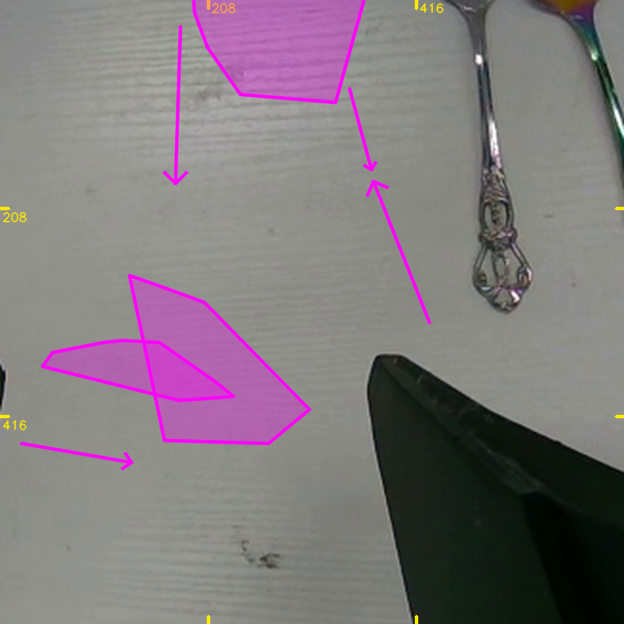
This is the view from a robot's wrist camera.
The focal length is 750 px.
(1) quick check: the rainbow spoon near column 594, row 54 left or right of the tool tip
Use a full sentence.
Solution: To line up with the rainbow spoon near column 594, row 54, the gripper must shift right.
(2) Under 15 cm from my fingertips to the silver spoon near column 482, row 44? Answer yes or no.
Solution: No.
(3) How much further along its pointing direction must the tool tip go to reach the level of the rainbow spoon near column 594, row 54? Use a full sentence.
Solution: Measured along the approach axis, the fingertips are short of the rainbow spoon near column 594, row 54 by 14.8 cm.
